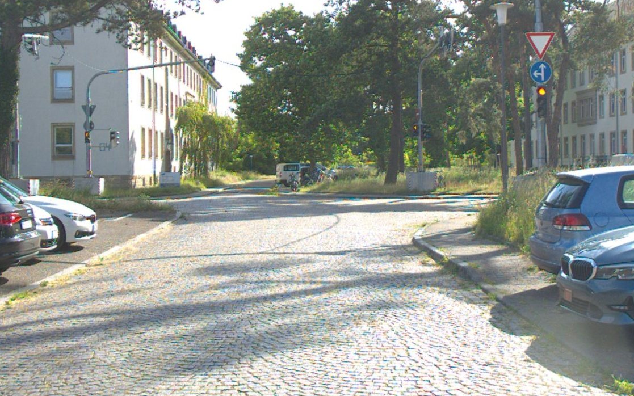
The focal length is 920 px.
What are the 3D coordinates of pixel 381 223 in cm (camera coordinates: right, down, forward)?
(177, 67, 2544)

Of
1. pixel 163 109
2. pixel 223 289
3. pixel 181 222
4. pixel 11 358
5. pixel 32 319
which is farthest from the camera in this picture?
pixel 163 109

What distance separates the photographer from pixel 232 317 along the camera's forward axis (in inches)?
375

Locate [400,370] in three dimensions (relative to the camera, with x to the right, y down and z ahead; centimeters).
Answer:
(64, 126, 709)

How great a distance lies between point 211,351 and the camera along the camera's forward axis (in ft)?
25.6

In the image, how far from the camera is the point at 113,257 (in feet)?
58.0

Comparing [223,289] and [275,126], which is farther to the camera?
[275,126]

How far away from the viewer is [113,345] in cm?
820

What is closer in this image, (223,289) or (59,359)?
(59,359)

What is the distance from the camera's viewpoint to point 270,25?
68003 millimetres

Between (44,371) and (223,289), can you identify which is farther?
(223,289)

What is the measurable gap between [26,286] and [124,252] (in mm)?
5901

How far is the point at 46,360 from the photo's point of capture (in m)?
7.69

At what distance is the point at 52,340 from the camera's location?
8611mm

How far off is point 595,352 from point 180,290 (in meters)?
5.84

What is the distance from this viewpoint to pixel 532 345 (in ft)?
27.7

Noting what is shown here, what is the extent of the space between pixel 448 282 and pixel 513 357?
16.5 feet

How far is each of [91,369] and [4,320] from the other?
353cm

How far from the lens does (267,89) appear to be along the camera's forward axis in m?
65.4

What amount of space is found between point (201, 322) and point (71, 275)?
19.7 feet

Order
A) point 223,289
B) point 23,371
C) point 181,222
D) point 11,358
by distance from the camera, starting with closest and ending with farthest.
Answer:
1. point 23,371
2. point 11,358
3. point 223,289
4. point 181,222

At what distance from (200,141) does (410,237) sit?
192 ft

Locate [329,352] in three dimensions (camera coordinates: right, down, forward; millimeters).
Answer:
(104, 1229, 7747)
